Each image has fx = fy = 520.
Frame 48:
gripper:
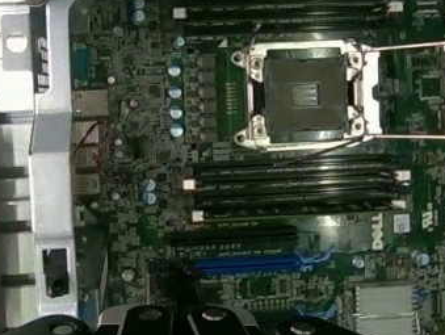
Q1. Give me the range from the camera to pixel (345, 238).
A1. Around 39.0 cm

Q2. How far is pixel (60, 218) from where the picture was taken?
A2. Around 20.4 cm

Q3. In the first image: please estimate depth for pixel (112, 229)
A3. Around 36.0 cm

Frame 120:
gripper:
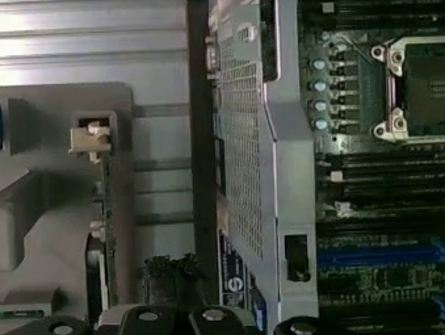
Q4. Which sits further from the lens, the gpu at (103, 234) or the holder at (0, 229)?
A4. The gpu

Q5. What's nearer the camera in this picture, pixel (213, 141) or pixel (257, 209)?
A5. Pixel (257, 209)

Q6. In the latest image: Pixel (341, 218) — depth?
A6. Around 38.6 cm

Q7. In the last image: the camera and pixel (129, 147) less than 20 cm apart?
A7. No

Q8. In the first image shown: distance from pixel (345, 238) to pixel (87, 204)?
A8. Around 18.5 cm

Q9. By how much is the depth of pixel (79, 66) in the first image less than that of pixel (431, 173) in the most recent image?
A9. 5.8 cm

